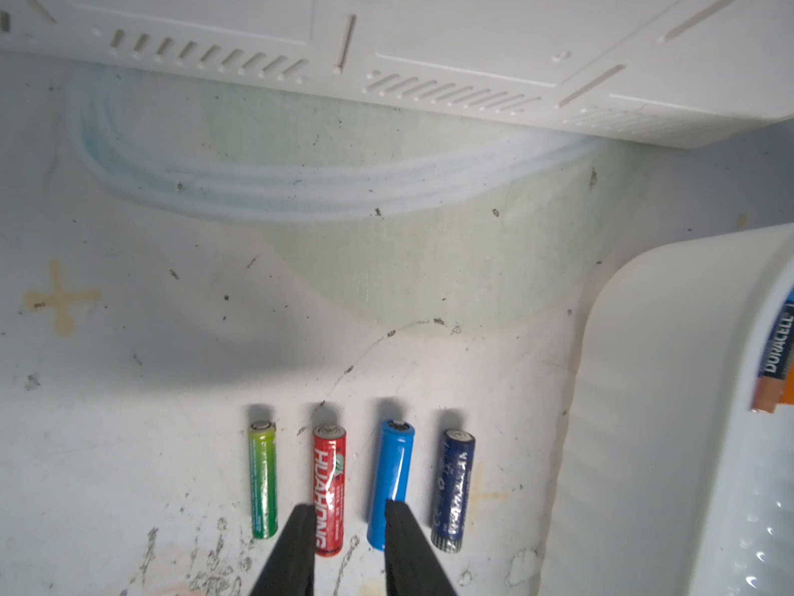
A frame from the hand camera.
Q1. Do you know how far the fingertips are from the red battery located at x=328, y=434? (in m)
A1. 0.038

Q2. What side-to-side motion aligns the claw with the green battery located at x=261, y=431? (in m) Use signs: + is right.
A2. -0.034

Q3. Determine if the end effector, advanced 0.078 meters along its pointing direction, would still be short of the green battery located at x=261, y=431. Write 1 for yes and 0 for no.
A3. 0

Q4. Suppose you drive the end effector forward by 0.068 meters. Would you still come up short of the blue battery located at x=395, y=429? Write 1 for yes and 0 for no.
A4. 0

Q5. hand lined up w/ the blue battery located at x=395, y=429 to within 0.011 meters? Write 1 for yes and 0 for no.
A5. 0

